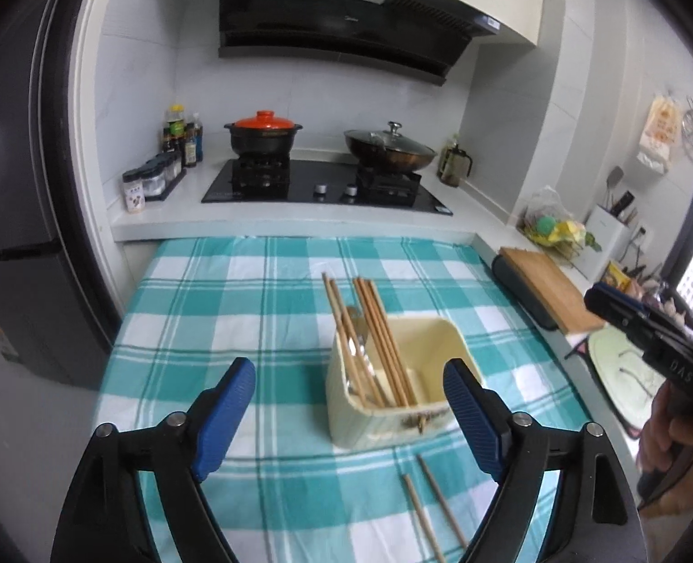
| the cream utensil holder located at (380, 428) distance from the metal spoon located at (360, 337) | 114 millimeters |
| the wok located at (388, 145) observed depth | 760 millimeters |
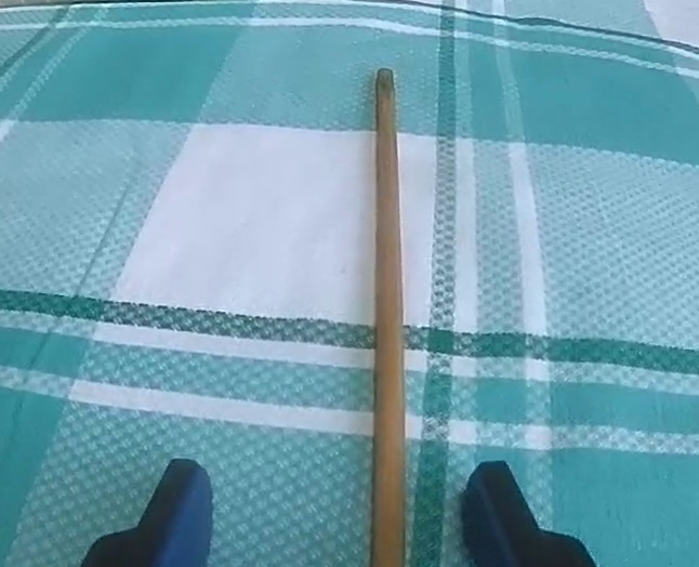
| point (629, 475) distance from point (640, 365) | 30 millimeters |
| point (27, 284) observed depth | 157 millimeters |
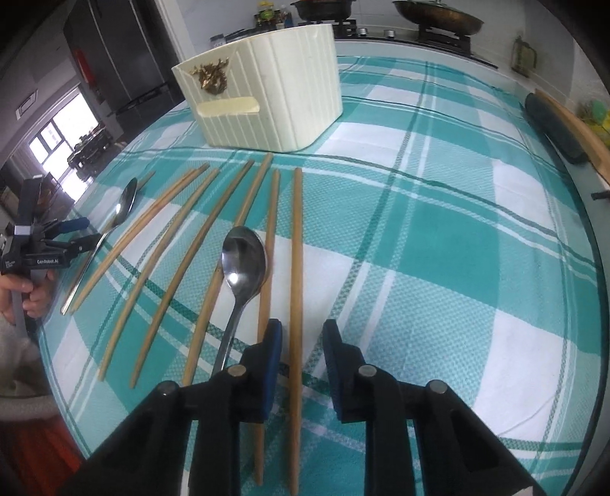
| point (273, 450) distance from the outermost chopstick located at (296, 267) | 112 millimeters |
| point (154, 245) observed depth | 186 millimeters |
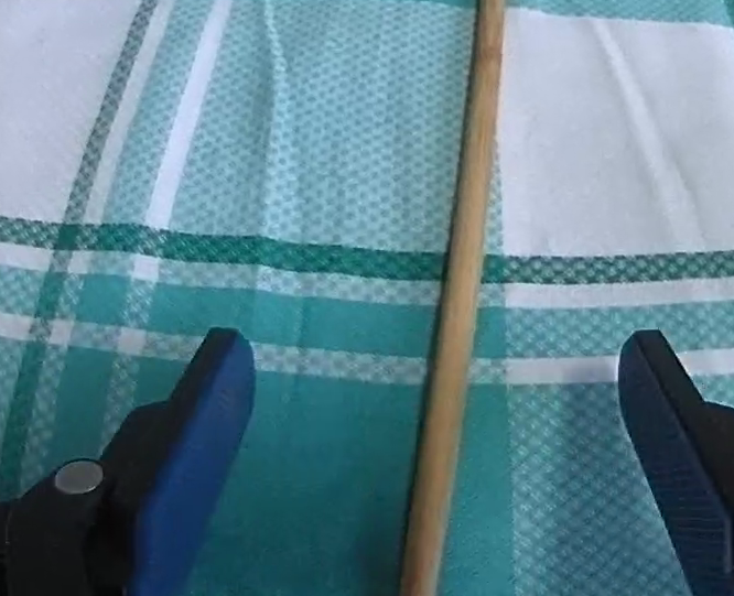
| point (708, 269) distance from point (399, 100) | 83 millimeters |
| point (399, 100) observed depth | 158 millimeters |
